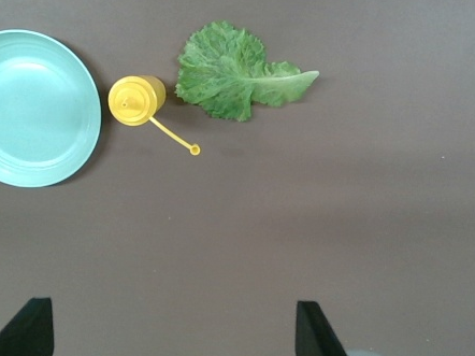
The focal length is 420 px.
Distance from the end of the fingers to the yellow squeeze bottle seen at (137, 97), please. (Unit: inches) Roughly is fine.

Approx. 10 inches.

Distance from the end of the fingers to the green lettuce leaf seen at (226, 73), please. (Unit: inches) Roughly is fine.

Approx. 16 inches.

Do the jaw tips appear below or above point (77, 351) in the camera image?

Above.

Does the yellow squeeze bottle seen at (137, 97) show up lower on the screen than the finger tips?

No.

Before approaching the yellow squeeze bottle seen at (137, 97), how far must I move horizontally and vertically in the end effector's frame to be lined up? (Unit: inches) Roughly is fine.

2 inches left and 4 inches up.

